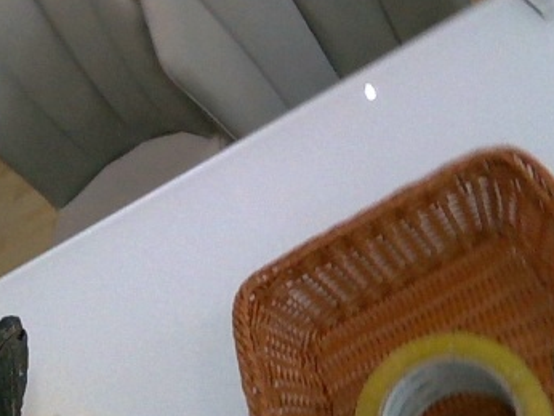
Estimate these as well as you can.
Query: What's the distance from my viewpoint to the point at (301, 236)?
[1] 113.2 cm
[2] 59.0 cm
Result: [2]
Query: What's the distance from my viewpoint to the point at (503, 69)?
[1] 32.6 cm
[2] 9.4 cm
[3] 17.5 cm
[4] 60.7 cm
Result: [4]
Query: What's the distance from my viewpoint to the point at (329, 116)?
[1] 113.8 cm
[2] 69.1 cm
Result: [2]
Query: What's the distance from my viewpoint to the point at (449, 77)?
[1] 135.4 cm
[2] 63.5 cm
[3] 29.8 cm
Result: [2]
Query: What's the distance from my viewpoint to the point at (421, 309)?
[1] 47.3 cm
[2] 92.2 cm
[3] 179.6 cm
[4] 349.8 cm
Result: [1]
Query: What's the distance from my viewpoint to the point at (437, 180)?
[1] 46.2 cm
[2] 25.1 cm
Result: [1]
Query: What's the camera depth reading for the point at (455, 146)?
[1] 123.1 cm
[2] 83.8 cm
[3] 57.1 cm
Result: [3]
